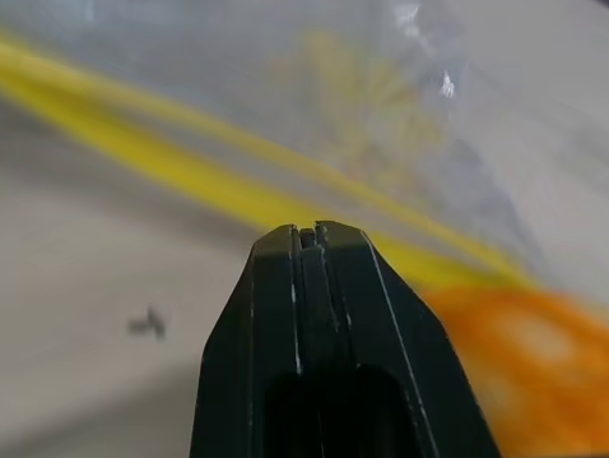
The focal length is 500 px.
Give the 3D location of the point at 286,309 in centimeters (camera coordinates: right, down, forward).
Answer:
(-0.3, 1.1, 6.8)

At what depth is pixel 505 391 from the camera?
0.084m

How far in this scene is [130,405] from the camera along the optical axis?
100 millimetres

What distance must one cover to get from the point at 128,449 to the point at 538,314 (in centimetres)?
8.0

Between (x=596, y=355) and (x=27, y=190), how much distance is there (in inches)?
5.21

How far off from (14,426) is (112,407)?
0.70 inches

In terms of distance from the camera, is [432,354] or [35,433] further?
[35,433]

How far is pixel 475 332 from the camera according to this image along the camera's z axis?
9.1cm

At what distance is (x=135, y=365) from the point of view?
10.6 cm

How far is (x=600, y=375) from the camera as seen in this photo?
89 mm

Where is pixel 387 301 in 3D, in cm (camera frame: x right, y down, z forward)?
(1.1, 1.0, 7.0)

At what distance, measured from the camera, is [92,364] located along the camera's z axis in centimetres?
10.4

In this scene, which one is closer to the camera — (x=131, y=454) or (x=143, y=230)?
(x=131, y=454)

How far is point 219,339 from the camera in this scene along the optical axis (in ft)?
0.221

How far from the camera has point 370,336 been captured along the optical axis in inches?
2.53

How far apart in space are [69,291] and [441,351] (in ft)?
0.282

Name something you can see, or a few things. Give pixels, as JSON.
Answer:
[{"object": "strip", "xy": [177, 162]}, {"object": "bun", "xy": [558, 368]}]
